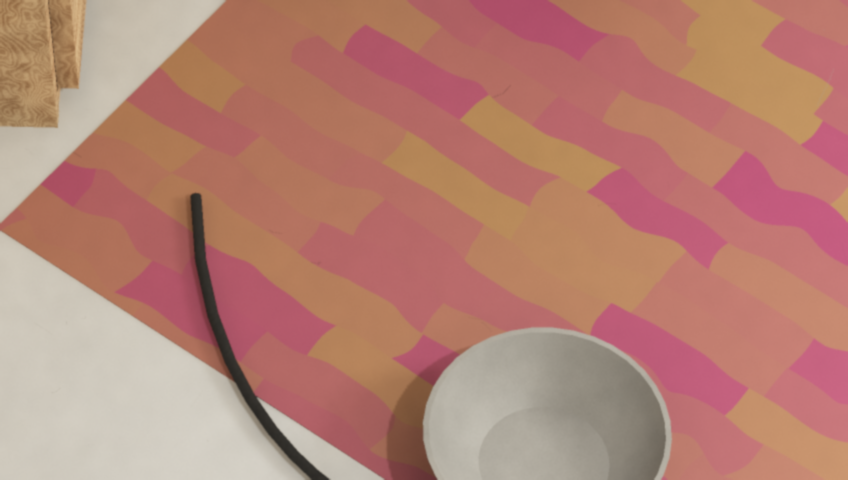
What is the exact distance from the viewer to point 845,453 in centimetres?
175.2

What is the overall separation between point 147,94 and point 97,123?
3.4cm

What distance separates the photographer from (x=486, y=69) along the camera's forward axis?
6.221 feet

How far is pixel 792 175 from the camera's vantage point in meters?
1.858

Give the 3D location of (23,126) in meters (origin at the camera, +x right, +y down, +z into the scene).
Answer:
(-0.228, -0.064, 1.864)

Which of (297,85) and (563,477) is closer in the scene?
(563,477)

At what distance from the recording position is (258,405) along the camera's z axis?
1752 millimetres

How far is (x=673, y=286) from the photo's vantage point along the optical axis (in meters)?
1.812

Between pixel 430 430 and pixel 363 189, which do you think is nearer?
pixel 430 430

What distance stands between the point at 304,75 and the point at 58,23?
0.155 meters

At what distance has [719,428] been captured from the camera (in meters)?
1.759

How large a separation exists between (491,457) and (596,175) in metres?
0.200

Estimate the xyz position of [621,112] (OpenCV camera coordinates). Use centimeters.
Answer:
(11.3, -7.3, 188.1)

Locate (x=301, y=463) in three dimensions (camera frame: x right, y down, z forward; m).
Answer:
(-0.065, 0.118, 1.732)

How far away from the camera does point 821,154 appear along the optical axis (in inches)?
73.52

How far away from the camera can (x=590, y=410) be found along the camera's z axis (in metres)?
1.754

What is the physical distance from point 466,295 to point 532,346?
0.221ft

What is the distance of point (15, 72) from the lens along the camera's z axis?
182.3cm

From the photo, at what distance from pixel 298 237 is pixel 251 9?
0.166 meters

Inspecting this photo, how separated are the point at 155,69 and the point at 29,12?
0.419 ft

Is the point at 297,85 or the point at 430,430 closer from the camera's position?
the point at 430,430
